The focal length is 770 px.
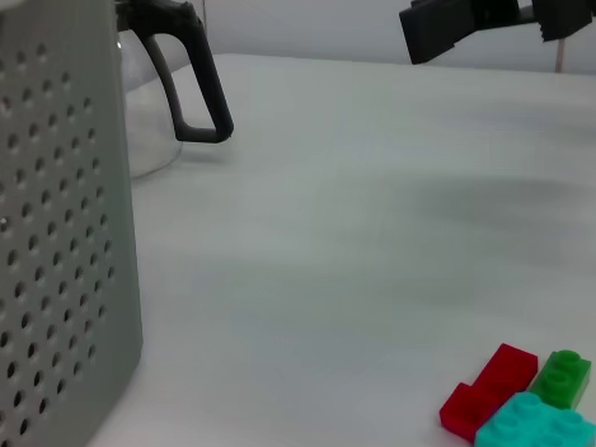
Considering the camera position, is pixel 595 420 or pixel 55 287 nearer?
pixel 55 287

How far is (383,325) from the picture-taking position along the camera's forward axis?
1.157ft

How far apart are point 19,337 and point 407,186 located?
32.9cm

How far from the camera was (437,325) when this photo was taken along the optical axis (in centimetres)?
35.2

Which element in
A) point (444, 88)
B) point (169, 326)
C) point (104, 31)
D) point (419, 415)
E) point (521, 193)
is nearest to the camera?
point (104, 31)

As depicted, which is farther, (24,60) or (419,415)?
(419,415)

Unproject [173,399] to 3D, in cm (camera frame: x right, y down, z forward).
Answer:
(-4.9, 7.0, 30.5)

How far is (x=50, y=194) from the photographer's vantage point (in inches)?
9.18

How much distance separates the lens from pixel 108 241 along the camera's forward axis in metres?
0.272

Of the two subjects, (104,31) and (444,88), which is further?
(444,88)

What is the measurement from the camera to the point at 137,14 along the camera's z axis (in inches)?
19.51

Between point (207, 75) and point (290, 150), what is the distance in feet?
0.308

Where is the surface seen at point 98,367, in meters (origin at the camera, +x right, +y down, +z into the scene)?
(-0.070, 0.051, 0.273)

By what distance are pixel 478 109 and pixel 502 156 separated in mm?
119

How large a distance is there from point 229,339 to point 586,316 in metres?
0.165

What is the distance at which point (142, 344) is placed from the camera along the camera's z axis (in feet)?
1.121

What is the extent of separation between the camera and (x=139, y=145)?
586 mm

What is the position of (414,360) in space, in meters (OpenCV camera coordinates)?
(0.050, 0.058, 0.328)

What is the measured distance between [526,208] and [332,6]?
1.462 feet

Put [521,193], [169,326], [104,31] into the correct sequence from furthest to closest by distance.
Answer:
[521,193] > [169,326] > [104,31]

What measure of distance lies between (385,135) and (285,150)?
0.085m

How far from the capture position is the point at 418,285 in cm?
38.7

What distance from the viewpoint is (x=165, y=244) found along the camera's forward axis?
43.5 cm
